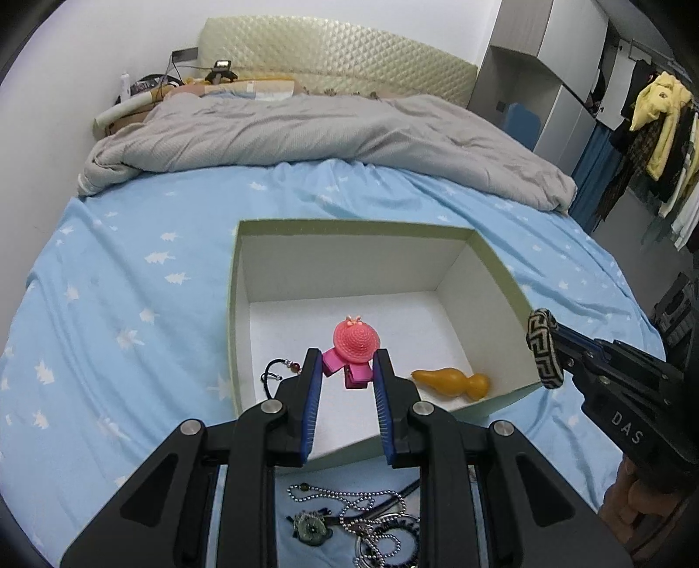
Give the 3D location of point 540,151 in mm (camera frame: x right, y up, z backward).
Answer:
(1368, 961, -1342)

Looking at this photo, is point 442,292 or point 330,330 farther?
point 442,292

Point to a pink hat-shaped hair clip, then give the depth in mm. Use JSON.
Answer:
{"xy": [355, 339], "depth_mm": 124}

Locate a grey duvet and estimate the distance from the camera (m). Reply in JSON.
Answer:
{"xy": [315, 131], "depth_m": 0.497}

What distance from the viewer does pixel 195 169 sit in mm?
440

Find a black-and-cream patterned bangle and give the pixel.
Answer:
[542, 348]

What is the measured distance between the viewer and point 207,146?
1.396 feet

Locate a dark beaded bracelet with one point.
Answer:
(280, 369)

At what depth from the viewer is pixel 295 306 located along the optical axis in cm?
28.0

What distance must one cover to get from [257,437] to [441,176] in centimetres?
68.4

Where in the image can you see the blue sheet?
(109, 332)

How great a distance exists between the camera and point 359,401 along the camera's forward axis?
0.753ft

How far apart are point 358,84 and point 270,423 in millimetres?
1691

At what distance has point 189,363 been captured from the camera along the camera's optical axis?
213 millimetres

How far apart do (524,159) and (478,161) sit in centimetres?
36.6

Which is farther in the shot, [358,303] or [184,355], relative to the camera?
[358,303]

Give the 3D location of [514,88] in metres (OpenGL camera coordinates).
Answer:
(1.276, 1.503, -1.301)

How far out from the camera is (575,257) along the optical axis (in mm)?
558

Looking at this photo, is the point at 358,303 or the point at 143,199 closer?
the point at 358,303

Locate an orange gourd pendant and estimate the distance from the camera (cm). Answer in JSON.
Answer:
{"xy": [450, 381], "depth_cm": 23.6}

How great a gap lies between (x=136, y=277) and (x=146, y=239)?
83 millimetres

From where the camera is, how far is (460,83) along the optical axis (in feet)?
4.232

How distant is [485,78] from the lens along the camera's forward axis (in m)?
1.269
